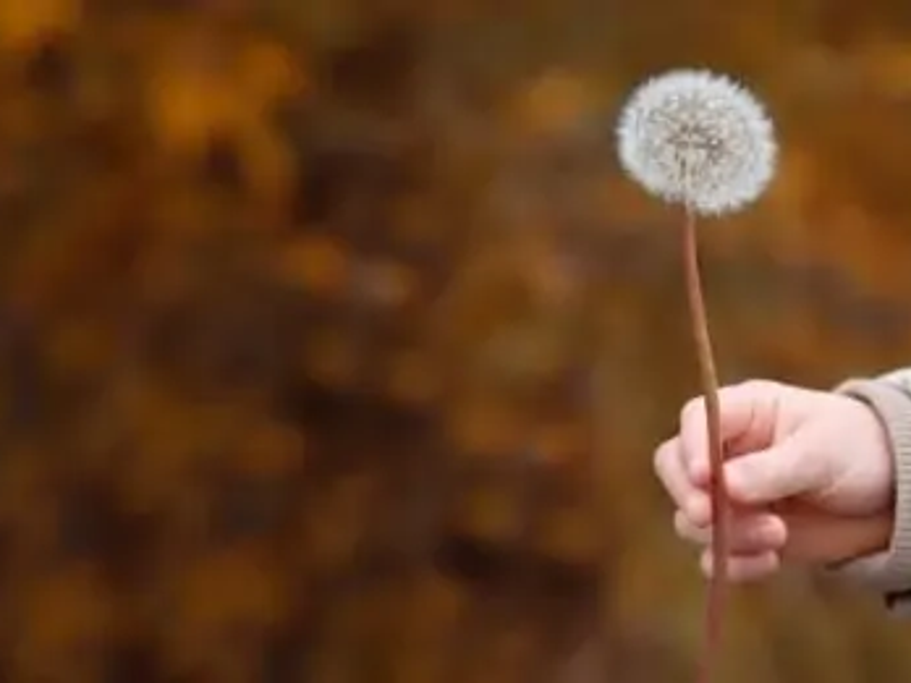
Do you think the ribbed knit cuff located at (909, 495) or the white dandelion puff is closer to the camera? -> the white dandelion puff
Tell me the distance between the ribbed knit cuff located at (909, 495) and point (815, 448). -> 1.7 inches
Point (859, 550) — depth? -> 39.4 inches
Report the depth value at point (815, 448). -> 37.5 inches
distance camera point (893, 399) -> 39.2 inches
